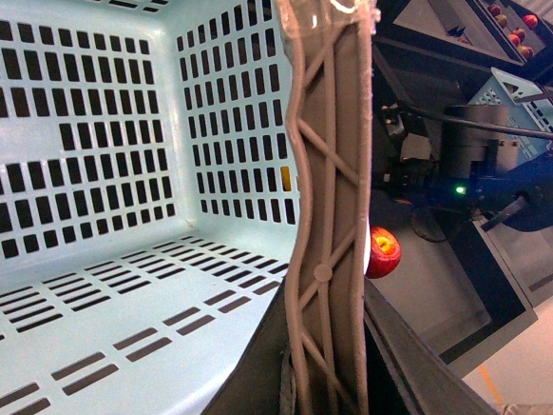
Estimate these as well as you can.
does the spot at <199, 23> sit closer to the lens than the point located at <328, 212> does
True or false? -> false
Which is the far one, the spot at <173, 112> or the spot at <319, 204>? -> the spot at <173, 112>
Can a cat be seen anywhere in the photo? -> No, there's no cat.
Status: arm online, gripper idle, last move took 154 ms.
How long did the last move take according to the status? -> The last move took 154 ms.
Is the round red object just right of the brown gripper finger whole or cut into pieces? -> It looks whole.
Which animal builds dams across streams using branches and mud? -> Beavers build dams out of branches and mud.
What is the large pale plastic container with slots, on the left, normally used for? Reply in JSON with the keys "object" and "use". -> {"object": "slotted plastic basket", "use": "holding and carrying items"}
